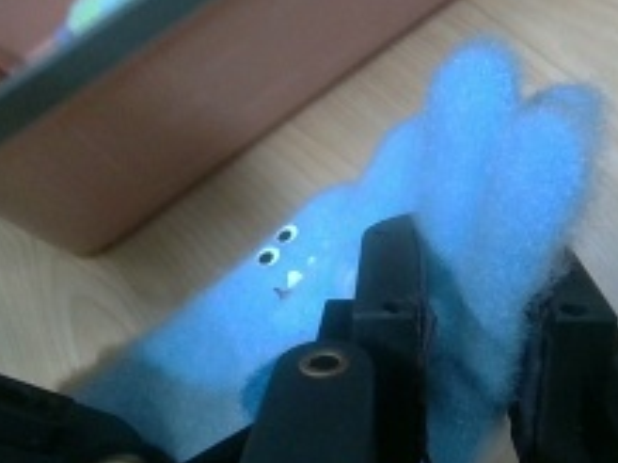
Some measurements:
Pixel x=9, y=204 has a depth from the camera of 0.245 m.
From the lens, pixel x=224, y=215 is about 0.269 m away.
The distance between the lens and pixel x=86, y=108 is 0.228 m.
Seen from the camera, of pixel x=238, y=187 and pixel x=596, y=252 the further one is pixel x=238, y=187.
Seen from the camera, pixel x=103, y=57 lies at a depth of 0.215 m.
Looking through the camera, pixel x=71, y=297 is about 0.278 m away.
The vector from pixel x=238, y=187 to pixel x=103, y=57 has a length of 0.080 m.
